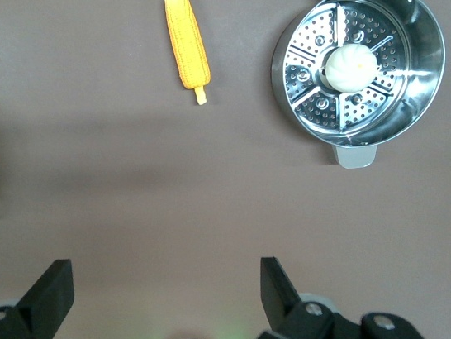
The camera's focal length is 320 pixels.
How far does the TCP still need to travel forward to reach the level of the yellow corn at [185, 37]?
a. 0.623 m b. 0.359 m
b
